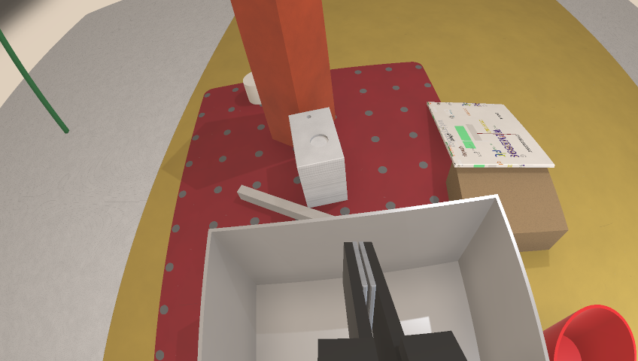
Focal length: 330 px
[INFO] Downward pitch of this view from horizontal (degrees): 53
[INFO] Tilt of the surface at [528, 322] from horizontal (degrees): 90
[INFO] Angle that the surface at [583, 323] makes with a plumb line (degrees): 2
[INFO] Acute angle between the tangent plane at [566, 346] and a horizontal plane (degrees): 0
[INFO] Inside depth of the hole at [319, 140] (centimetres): 0.3
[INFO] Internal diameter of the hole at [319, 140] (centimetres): 1.9
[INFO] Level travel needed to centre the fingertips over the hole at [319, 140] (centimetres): 17.6
